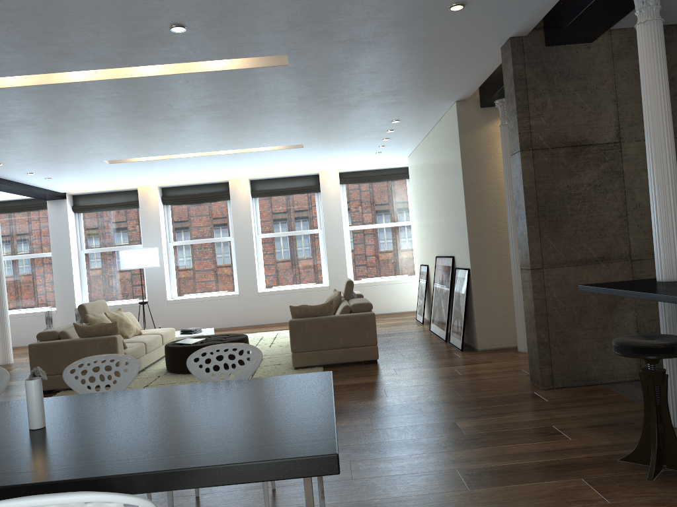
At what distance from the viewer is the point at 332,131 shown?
8067mm

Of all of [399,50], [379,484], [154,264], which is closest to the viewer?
[379,484]

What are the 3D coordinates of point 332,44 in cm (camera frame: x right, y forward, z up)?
(-5, 476, 170)

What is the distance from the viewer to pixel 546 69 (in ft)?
16.3

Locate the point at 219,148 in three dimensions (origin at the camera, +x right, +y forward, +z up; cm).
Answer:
(-174, 861, 154)

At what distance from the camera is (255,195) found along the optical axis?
39.9 feet

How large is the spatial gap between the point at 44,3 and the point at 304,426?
3.19 metres

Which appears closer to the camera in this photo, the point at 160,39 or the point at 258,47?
the point at 160,39

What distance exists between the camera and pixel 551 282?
16.2ft

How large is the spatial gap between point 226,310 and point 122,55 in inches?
307

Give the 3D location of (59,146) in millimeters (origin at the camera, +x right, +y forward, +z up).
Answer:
(-3587, 7529, 1380)

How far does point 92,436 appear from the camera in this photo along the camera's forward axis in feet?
6.76

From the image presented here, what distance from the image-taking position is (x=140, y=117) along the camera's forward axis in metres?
6.50

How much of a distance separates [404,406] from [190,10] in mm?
3384

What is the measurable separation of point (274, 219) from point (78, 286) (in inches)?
166

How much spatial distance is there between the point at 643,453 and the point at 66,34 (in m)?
4.52

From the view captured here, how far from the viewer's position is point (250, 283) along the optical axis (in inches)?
469

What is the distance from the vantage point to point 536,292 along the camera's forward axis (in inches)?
195

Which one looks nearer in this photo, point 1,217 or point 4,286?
point 4,286

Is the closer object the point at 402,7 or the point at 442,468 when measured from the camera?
the point at 442,468

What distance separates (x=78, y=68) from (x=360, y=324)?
385cm

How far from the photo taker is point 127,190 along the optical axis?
1210cm

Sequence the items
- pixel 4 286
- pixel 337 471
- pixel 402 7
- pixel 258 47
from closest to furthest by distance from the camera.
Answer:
pixel 337 471, pixel 402 7, pixel 258 47, pixel 4 286
